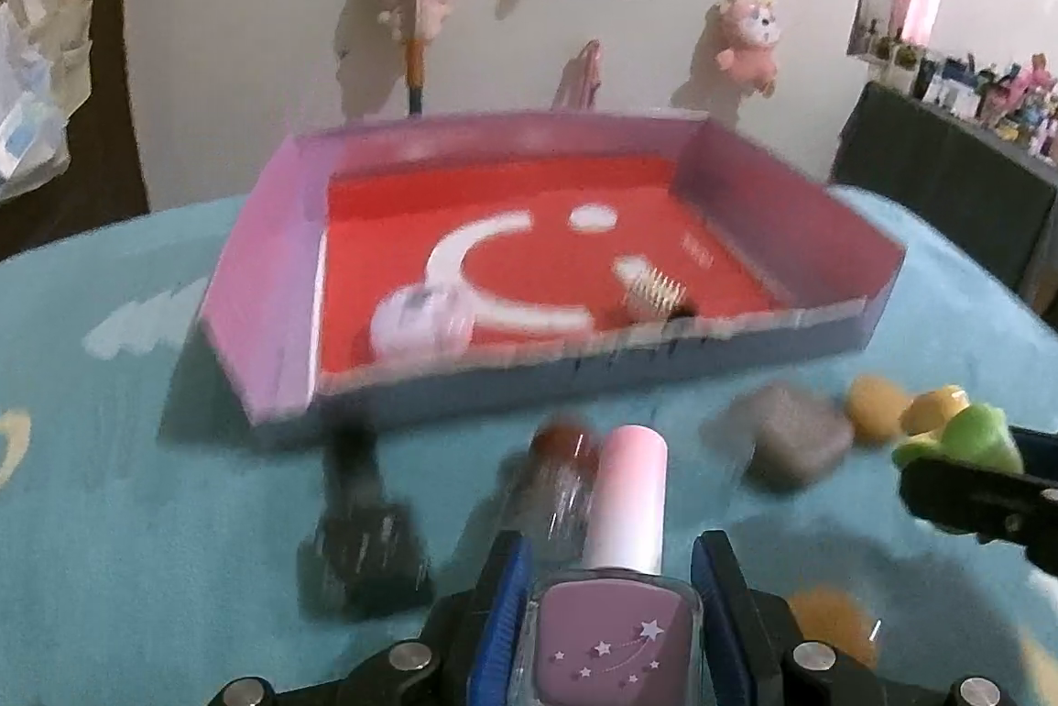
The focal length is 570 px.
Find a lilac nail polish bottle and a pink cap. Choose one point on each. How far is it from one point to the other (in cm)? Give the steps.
Lilac nail polish bottle: pixel (605, 681), depth: about 9.3 cm
Pink cap: pixel (625, 515), depth: about 11.9 cm
Gap across the image: about 2.6 cm
Depth gap = 11.9 - 9.3 = 2.6 cm
Total distance = sqrt(gap across the image^2 + depth gap^2) = sqrt(2.6^2 + 2.6^2) = 3.7 cm
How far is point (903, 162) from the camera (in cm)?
119.8
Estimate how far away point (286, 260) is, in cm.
26.2
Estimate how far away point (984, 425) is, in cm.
14.4
